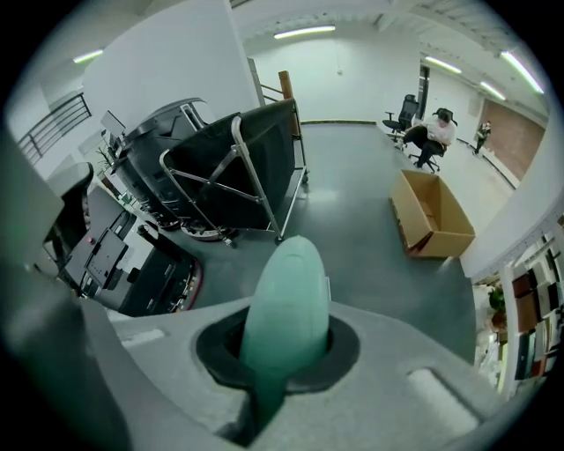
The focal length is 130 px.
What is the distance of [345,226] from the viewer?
0.942 m

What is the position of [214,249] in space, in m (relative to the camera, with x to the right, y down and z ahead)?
(-0.574, 0.199, 1.042)

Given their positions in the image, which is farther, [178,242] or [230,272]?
[178,242]

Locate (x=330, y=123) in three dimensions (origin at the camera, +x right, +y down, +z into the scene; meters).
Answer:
(1.199, -2.557, 2.737)

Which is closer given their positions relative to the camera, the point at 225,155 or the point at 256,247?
the point at 225,155

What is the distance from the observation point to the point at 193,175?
528 millimetres

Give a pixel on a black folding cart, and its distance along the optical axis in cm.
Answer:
(238, 167), 45.7 cm

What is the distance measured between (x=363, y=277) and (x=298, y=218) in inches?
24.93

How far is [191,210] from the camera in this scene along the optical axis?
2.854 feet

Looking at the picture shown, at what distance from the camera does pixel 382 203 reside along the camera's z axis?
3.296 feet

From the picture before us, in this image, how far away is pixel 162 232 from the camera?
134.3 cm

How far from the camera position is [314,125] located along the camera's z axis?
108.31 inches

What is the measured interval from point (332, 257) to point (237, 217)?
64.7 cm

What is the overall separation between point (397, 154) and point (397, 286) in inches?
77.56

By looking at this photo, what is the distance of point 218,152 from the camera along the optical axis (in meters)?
0.426

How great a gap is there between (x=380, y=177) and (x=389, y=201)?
0.387 m

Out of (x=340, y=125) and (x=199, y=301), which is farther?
(x=340, y=125)

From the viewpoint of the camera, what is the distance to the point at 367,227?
896 mm
